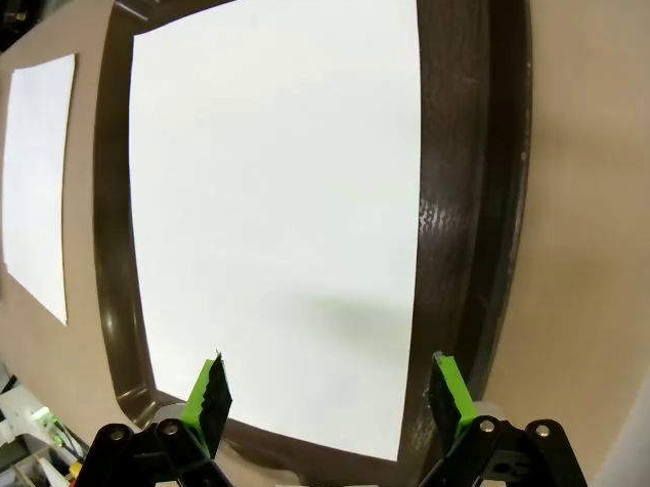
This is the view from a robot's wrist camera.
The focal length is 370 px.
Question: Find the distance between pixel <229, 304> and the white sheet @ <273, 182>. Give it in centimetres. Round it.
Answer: Around 9cm.

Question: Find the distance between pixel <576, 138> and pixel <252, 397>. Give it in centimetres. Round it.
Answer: Around 26cm.

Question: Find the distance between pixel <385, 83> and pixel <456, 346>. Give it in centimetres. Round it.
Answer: Around 14cm.

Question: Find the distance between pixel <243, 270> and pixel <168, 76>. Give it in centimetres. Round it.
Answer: Around 15cm.

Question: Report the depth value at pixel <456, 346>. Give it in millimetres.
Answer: Around 185mm.

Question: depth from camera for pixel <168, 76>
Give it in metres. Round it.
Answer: Around 0.23m.

